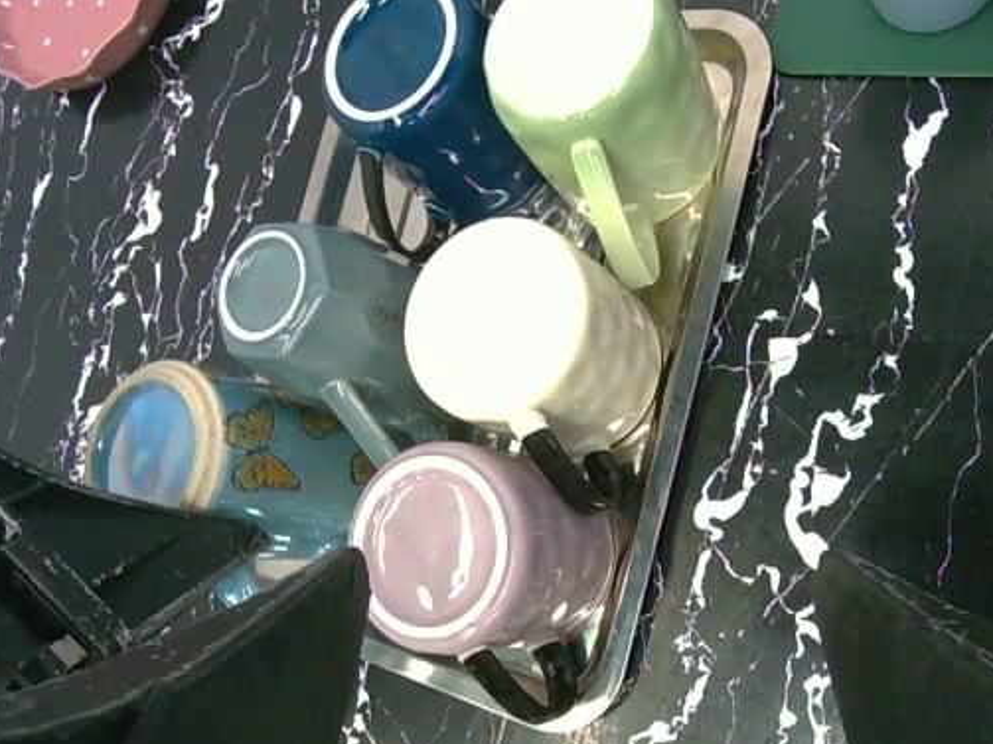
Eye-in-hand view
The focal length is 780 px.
Does moving the butterfly mug at (184, 437) to the image centre require increasing its x-coordinate?
Answer: Yes
If a tool must reach the butterfly mug at (184, 437) from the side not facing the cream mug at (532, 346), is that left or right, from the camera's view?
Answer: Left
